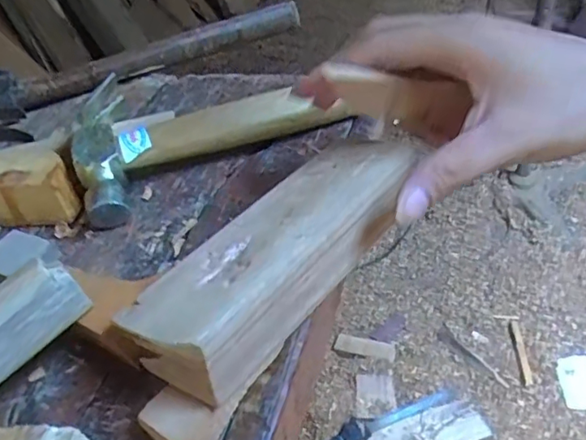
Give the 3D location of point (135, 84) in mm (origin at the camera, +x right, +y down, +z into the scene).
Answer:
(-155, -133, 547)

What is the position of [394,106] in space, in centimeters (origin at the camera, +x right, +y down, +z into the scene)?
(5.5, -6.1, 30.1)

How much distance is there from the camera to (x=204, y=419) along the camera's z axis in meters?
0.229

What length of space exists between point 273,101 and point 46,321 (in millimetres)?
216

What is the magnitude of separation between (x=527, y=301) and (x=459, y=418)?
0.396 meters

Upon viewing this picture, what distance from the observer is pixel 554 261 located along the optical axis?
59.49 inches

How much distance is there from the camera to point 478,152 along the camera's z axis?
264 millimetres

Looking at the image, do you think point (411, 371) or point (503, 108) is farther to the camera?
point (411, 371)

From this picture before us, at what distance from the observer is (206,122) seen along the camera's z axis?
1.298ft

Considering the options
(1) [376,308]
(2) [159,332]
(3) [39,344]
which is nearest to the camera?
(2) [159,332]

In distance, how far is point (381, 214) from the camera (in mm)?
282

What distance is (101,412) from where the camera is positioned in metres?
0.259

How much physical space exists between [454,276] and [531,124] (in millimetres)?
1301

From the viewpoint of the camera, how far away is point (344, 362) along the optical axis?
1.303 meters

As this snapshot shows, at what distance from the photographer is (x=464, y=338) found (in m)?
1.359

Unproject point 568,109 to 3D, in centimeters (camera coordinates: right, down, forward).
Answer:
(13.0, -5.2, 26.3)

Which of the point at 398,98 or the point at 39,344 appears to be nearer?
the point at 39,344

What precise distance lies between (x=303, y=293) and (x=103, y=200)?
6.33 inches

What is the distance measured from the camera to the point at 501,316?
4.513 feet

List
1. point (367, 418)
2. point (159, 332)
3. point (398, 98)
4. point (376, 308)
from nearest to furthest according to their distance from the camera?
point (159, 332) → point (398, 98) → point (367, 418) → point (376, 308)

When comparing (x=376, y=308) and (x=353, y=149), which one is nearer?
(x=353, y=149)

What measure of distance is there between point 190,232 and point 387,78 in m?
0.154

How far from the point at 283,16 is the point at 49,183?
0.333m
